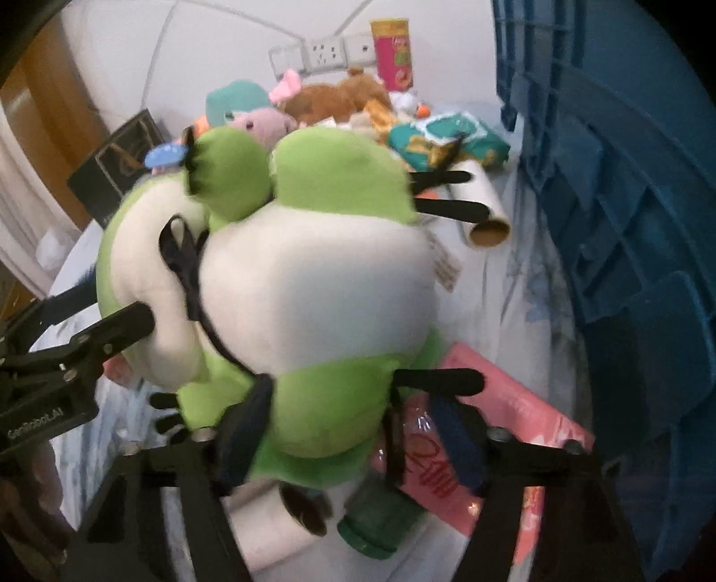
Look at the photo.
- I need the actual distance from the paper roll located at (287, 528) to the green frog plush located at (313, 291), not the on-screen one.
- Around 13.3 cm.
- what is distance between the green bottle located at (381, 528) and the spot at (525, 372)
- Around 14.7 cm.
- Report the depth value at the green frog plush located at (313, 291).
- Around 9.6 cm.
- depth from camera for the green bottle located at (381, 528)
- Around 11.4 cm.
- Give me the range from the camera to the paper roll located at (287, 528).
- Around 11.4 cm.
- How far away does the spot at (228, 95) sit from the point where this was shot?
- Around 24.3 cm.
